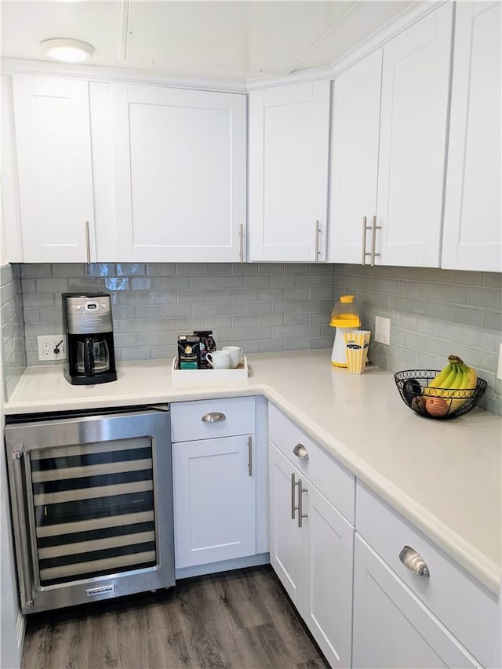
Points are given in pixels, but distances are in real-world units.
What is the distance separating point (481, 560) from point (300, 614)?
1.14 m

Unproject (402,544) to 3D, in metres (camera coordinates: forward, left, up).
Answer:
(1.17, -0.35, -0.48)

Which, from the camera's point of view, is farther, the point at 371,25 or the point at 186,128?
the point at 186,128

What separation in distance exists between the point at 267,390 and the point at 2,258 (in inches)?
45.3

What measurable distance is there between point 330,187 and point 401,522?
1.46 metres

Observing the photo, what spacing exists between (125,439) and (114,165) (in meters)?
1.12

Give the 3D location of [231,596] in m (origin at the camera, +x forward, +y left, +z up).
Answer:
(2.15, 0.08, -1.11)

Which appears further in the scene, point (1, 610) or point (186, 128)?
point (186, 128)

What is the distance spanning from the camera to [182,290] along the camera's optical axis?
2551mm

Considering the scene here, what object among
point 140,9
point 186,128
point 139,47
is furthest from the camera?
point 186,128

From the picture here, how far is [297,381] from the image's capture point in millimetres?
2158

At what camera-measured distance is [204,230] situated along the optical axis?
2.25 meters

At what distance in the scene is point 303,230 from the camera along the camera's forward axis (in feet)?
7.32

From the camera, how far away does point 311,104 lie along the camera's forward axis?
7.00 ft

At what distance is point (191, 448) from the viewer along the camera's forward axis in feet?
6.81

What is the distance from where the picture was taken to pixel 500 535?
100cm

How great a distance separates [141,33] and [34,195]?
2.47ft

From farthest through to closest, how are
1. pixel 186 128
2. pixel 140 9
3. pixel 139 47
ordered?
pixel 186 128, pixel 139 47, pixel 140 9

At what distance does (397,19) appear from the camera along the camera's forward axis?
1.62m

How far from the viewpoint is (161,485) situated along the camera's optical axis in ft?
6.66

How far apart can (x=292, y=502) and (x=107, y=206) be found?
1403 millimetres

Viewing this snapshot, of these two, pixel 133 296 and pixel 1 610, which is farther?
pixel 133 296

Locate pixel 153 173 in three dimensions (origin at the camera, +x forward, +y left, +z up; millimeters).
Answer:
(2150, 415, 684)
